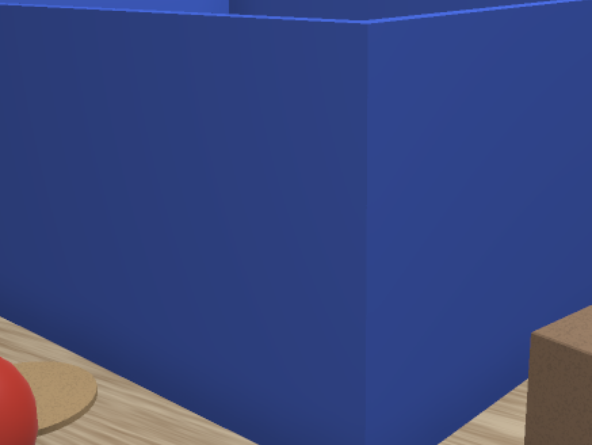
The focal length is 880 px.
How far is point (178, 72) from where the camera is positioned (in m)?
0.438

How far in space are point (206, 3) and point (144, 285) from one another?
0.373 m

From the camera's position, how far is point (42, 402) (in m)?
0.502

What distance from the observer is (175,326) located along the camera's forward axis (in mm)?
489

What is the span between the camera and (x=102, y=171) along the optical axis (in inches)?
19.83

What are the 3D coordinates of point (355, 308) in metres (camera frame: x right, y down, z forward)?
(0.027, 0.038, 0.393)

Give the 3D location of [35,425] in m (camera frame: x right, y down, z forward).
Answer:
(-0.123, 0.096, 0.418)

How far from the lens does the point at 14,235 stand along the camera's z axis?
0.591m

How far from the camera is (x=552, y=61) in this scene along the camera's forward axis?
47.6cm

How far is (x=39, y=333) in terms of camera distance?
0.598 meters

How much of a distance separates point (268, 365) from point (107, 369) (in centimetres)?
15.0

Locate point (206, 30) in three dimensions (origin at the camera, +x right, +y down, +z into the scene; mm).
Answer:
(-43, -92, 417)

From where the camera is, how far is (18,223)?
1.916 feet

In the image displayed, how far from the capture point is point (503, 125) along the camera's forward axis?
449 mm
